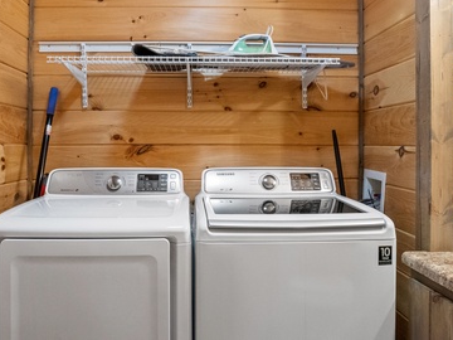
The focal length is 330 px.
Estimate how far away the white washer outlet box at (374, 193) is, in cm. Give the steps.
Edges: (378, 170), (375, 208)
Physical size ≈ 18.3 cm
Size in pixels = sqrt((378 - 375)^2 + (208 - 170)^2) = 38 px
Distance = focal length * physical size / size in pixels = 330 * 18.3 / 38 = 158.9 cm
